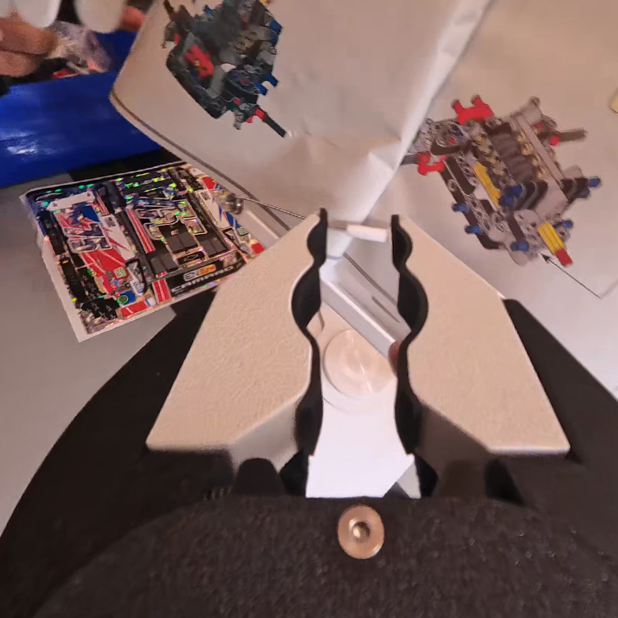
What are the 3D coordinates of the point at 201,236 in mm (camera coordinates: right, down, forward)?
(-99, -75, 397)

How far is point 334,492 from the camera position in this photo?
304 mm

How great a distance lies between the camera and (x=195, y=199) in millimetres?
417

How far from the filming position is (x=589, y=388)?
0.07 m

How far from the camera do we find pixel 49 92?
1.066 ft

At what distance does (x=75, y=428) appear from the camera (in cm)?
7.5

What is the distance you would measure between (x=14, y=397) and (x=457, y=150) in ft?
1.06

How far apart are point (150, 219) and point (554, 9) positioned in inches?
14.50

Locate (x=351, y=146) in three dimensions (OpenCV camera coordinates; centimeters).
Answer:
(1.9, -7.0, 15.8)

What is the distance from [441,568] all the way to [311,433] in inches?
1.42

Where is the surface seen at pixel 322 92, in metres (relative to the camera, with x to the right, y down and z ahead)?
(0.006, -0.092, 0.156)

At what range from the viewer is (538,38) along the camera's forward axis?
113 mm

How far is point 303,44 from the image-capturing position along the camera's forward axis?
0.501ft

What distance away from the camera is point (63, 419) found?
306mm

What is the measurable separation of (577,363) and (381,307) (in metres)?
0.11

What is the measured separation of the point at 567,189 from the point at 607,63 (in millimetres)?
41

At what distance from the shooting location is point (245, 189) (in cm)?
19.9

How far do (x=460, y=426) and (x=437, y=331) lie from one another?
0.072 feet

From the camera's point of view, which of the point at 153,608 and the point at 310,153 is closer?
the point at 153,608
